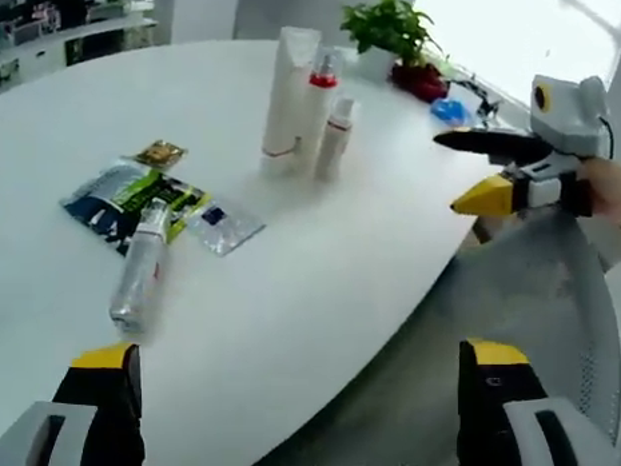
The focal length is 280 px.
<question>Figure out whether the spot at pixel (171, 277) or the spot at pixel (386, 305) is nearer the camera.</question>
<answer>spot at pixel (171, 277)</answer>
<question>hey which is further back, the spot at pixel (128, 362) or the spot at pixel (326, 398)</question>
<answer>spot at pixel (326, 398)</answer>
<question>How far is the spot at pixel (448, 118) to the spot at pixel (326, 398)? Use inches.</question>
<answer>33.5</answer>
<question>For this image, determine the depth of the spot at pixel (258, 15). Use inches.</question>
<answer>97.1</answer>
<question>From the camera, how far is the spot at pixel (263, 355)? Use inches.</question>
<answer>7.9</answer>
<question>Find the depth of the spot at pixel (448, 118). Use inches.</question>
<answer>29.7</answer>
